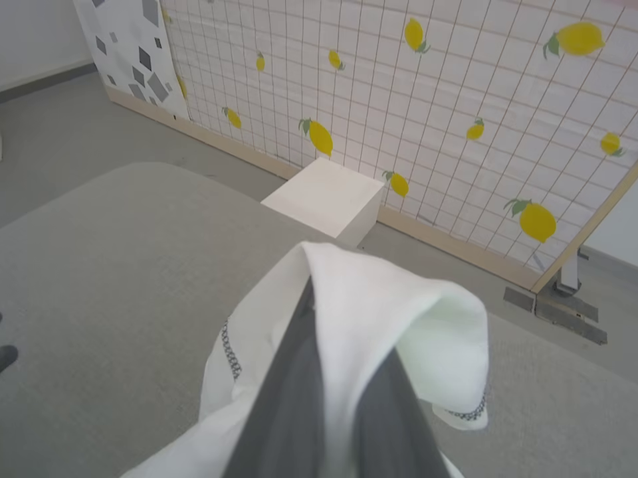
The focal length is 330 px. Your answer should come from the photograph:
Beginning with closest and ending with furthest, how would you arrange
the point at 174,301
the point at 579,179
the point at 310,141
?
the point at 174,301 < the point at 579,179 < the point at 310,141

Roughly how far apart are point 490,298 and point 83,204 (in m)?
0.864

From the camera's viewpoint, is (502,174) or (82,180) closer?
(502,174)

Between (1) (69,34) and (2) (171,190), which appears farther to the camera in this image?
(1) (69,34)

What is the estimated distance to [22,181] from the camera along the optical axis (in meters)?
1.057

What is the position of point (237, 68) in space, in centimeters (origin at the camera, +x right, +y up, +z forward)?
(-22.7, 48.0, 91.7)

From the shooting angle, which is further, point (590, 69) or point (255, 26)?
point (255, 26)

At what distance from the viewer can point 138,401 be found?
274 mm

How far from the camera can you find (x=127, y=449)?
25.0 centimetres

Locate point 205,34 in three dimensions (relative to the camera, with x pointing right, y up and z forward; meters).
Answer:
(-0.314, 0.569, 0.904)

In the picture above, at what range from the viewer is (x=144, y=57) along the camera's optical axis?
1093 millimetres

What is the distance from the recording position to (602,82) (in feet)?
1.666

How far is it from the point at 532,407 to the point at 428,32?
2.084ft

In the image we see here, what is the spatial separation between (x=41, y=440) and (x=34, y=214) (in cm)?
32.8

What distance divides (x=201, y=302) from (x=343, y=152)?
65.1 centimetres

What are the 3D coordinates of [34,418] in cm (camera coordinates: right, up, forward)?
(-23.4, -14.8, 26.3)

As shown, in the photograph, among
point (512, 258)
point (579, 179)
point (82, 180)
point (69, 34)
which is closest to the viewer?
point (579, 179)

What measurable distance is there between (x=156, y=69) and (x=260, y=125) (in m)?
0.449

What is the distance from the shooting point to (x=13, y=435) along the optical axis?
0.832ft

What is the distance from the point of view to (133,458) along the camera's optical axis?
0.246 meters

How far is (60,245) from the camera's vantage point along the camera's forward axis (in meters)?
0.403

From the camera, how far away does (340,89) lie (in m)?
0.785

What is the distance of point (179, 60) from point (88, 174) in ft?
1.574
